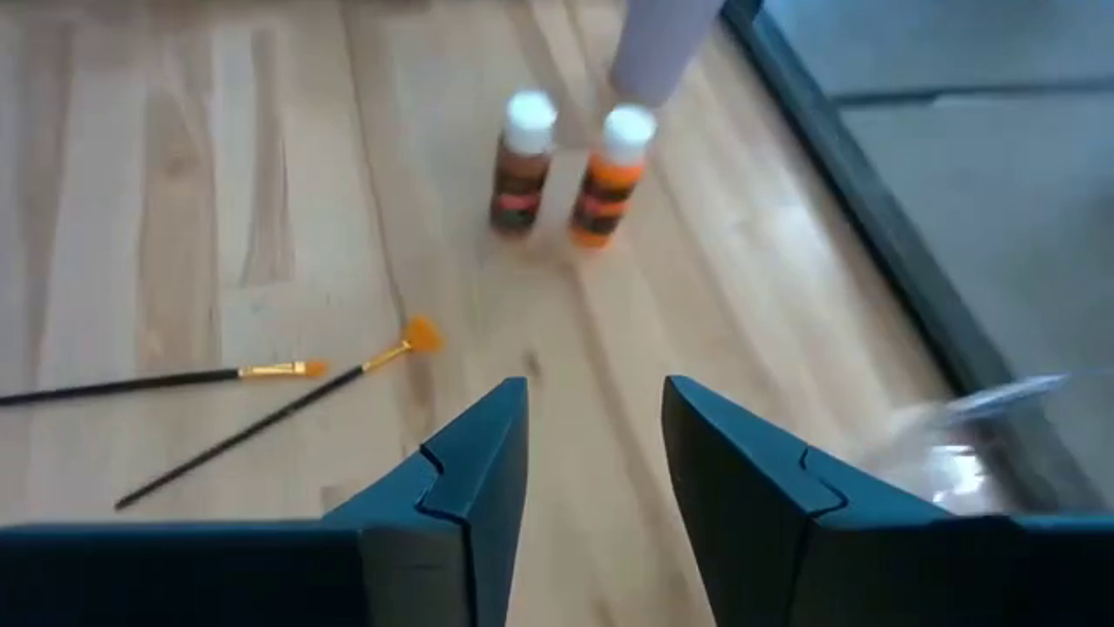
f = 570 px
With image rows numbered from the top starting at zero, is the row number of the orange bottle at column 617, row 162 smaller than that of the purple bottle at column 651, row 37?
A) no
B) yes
A)

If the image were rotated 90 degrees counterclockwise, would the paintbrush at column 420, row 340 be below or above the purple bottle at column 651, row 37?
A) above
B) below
B)

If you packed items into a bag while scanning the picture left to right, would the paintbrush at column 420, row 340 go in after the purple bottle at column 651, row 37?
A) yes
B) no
B)

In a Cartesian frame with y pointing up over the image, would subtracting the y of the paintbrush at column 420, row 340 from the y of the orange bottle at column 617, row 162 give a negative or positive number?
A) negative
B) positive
B)

